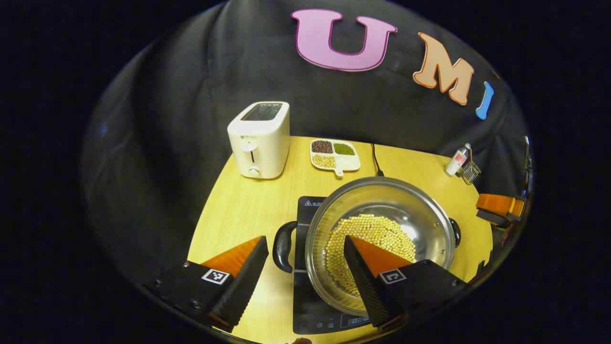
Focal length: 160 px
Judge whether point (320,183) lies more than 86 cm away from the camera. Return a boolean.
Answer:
False
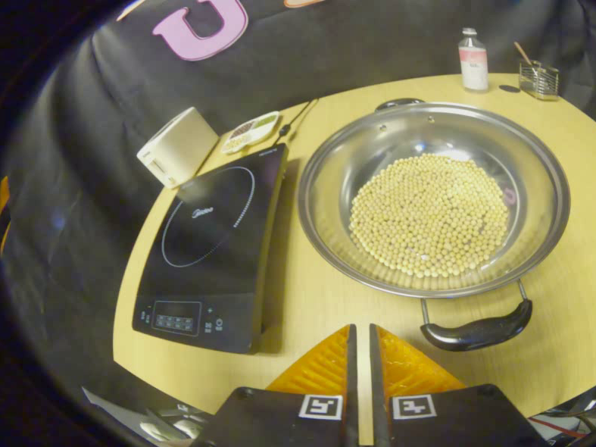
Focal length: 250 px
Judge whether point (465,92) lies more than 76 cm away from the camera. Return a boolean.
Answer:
False
